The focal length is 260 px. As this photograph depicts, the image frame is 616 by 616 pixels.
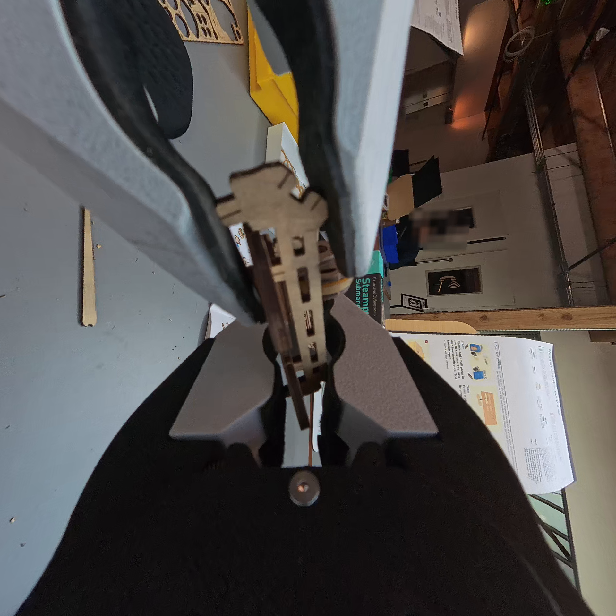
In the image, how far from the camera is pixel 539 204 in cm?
407.4

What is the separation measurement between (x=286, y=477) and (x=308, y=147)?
0.061m

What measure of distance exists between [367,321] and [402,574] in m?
0.073

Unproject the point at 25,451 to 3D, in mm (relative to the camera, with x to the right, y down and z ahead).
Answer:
(-172, 87, 157)

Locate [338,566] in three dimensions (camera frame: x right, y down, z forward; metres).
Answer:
(0.005, 0.041, 0.041)

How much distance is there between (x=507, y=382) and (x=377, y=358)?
0.577 metres

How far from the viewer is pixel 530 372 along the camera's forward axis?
1.723ft

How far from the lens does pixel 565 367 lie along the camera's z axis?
318.6 centimetres

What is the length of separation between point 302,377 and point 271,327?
0.029 meters

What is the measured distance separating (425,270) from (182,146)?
4.967 m

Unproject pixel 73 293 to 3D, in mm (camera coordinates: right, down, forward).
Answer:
(-167, -11, 184)

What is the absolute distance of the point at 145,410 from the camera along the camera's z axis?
69 millimetres

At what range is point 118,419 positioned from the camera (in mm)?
206

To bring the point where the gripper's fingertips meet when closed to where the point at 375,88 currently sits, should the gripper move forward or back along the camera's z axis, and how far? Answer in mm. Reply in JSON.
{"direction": "back", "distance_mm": 118}

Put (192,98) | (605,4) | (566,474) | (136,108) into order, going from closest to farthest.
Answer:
(136,108), (192,98), (566,474), (605,4)

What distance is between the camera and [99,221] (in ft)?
0.666

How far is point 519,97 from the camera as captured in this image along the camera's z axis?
4459 mm

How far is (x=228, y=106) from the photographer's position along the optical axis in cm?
35.8

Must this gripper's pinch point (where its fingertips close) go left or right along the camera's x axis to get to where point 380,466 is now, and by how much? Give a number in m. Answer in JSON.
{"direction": "right", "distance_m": 0.017}

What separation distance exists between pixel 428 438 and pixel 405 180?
2451 millimetres

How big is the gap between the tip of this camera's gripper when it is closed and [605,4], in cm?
585.0

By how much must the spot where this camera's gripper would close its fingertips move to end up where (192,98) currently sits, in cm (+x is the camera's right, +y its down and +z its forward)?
(-13.2, -23.0, 14.6)

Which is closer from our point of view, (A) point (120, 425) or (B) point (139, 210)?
(B) point (139, 210)

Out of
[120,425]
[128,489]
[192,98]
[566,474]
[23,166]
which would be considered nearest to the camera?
[128,489]

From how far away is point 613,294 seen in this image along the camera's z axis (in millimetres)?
3258

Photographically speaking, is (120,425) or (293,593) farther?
(120,425)

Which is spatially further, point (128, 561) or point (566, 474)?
point (566, 474)
